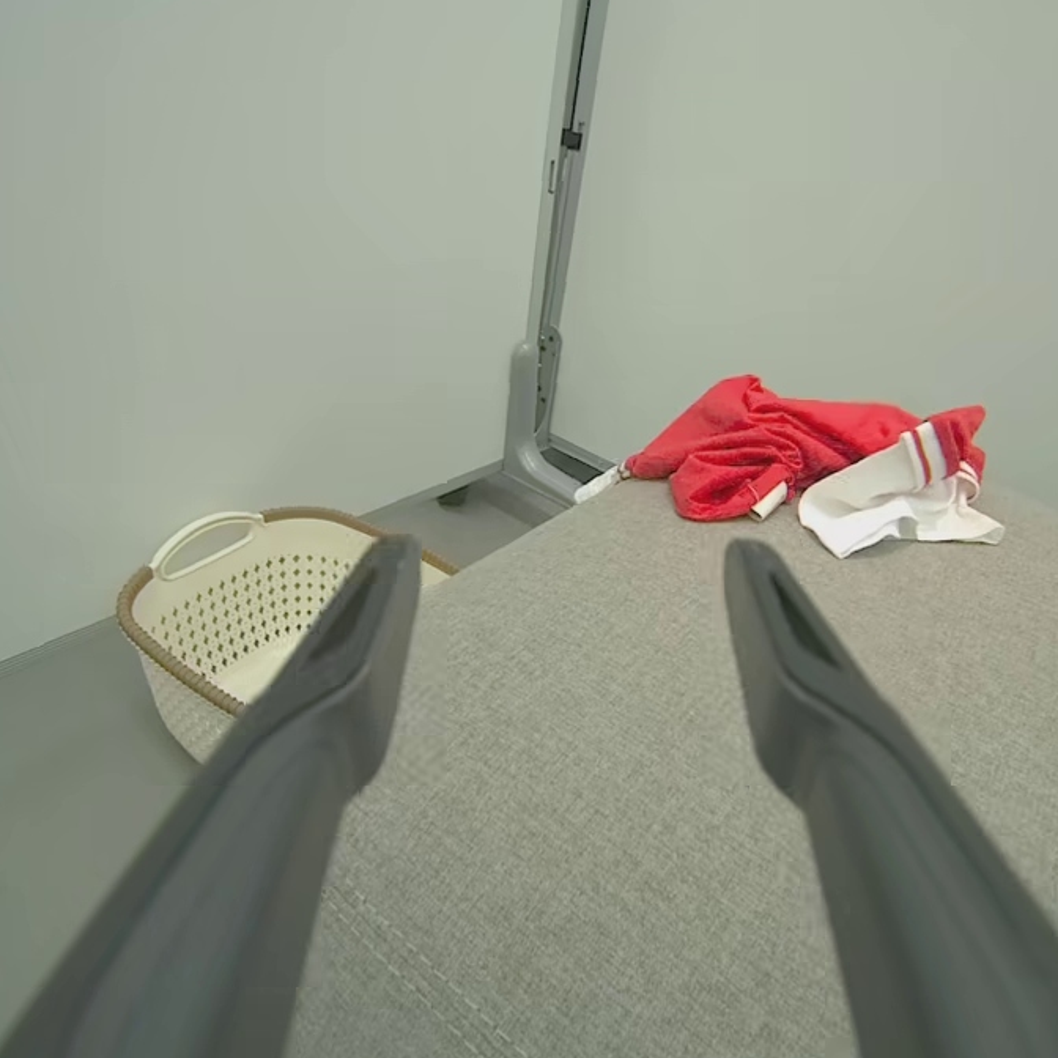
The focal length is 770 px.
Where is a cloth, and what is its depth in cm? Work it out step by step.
Pixel: (754, 441)
Endpoints: (637, 454), (976, 430)
Size in pixels = √((976 − 637)² + (454 − 430)²) = 340 px
True size ≈ 19.1 cm
Distance = focal length × true size / size in pixels = 770 × 19.1 / 340 = 43.3 cm
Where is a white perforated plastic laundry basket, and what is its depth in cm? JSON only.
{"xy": [214, 614], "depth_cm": 74.1}
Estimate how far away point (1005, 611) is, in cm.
37.2
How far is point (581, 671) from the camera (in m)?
0.318
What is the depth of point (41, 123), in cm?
50.7
